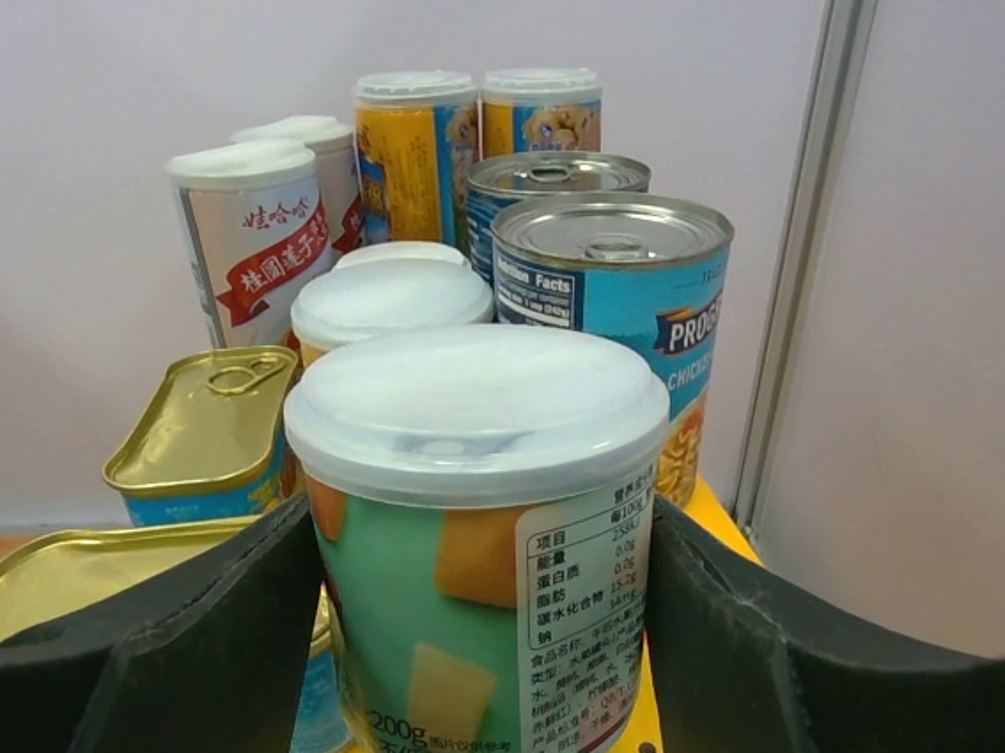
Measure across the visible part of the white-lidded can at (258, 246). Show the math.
Physical size ≈ 6.3 cm
Edges: (192, 261), (329, 232)
Apparent size = √((329 − 192)² + (261 − 232)²) = 140 px
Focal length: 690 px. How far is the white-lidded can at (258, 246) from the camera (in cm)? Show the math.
Distance from the camera = focal length × physical size / apparent size = 690 × 6.3 / 140 = 31.1 cm
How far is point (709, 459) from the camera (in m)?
0.810
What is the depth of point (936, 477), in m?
0.482
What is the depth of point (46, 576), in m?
0.188
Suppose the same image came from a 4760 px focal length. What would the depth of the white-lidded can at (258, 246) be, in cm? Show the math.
Distance from the camera = focal length × physical size / apparent size = 4760 × 6.3 / 140 = 214.2 cm
